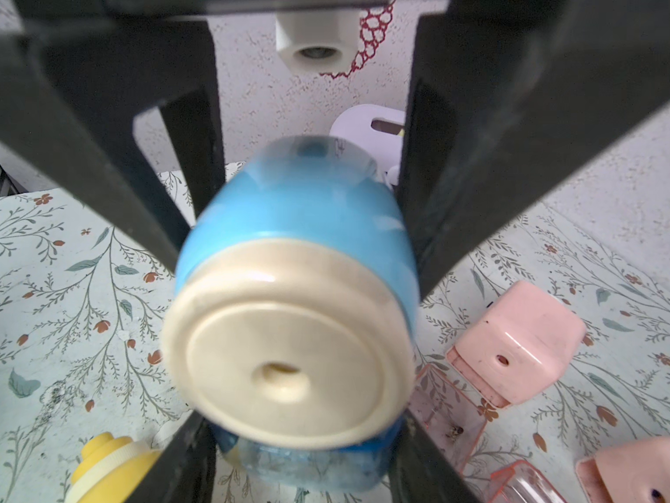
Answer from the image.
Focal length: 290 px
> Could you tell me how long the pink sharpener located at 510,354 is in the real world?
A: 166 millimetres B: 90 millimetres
B
